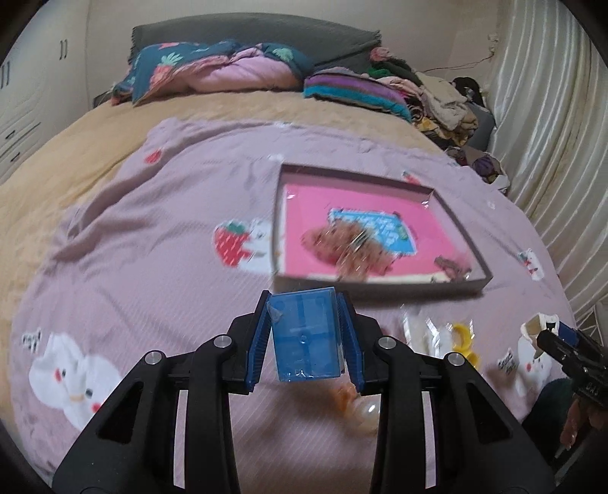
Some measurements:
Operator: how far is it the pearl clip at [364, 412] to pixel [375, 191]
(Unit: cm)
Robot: 35.4cm
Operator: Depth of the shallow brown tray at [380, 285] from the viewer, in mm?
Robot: 222mm
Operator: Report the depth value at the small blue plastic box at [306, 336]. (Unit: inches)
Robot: 3.8in
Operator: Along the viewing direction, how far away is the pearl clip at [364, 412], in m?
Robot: 0.146m
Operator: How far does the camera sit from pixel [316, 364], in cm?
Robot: 9.3cm
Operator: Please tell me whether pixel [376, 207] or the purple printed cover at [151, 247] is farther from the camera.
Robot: pixel [376, 207]
